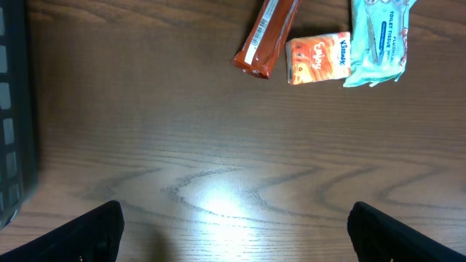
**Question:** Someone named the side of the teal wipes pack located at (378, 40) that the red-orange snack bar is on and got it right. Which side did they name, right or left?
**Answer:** left

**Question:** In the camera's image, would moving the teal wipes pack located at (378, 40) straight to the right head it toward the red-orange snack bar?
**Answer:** no

